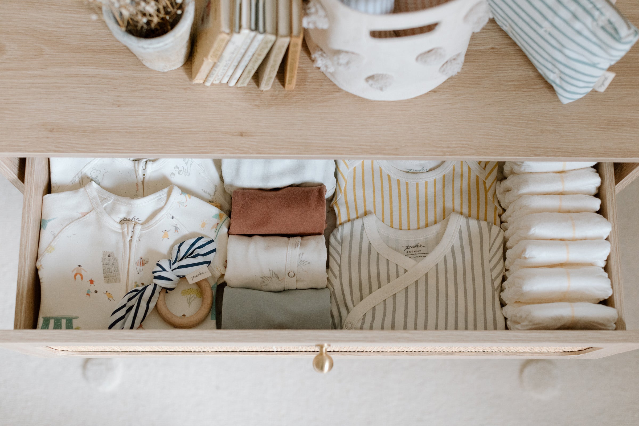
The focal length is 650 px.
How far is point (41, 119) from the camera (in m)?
0.73
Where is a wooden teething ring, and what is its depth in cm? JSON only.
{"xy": [192, 317], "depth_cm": 87.3}
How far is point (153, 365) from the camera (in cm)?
103.9
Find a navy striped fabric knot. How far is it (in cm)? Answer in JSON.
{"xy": [162, 279], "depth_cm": 86.1}
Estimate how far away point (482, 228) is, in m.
0.94
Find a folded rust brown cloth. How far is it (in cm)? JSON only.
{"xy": [278, 211], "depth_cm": 91.8}
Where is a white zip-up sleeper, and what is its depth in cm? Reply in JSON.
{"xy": [117, 253], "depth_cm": 89.0}
